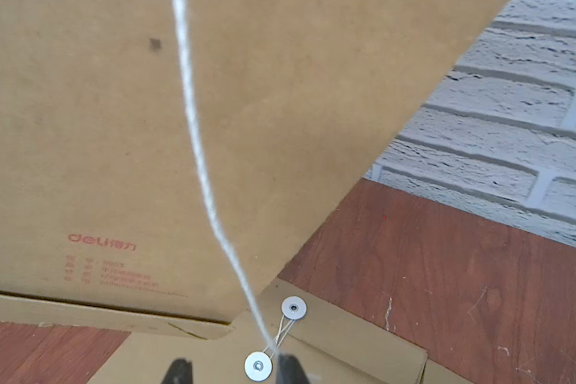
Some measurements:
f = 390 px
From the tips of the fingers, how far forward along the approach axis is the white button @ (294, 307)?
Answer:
approx. 0.216 meters
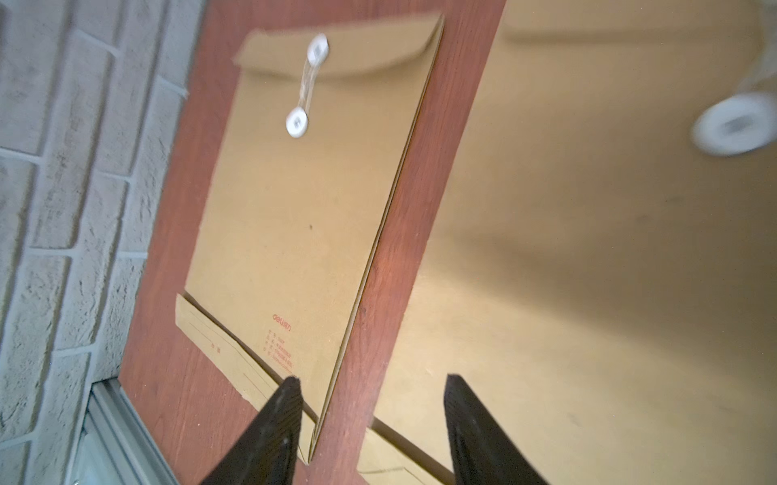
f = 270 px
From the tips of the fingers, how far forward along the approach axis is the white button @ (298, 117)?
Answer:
approx. 0.215 meters
